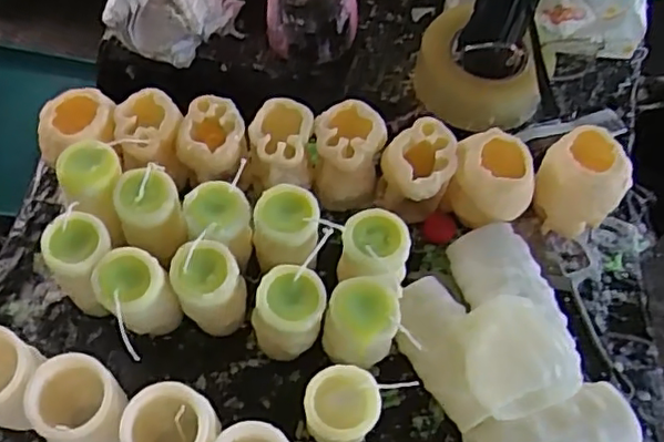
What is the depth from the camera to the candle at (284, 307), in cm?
54.8
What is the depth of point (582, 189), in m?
0.58
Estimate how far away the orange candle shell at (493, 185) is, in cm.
61.8
